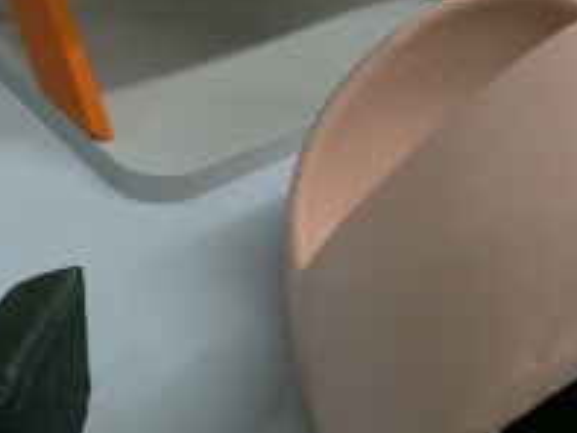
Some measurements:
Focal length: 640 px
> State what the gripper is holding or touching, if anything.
The gripper doesn't clearly appear to be holding or touching anything.
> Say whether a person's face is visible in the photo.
No, none is visible.
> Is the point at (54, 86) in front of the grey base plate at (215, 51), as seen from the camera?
Yep
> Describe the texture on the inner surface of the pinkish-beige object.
A fine, dimpled grid
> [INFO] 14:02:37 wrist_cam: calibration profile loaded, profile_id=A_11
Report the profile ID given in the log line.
The profile ID is A_11.
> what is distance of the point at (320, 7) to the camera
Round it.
13 inches
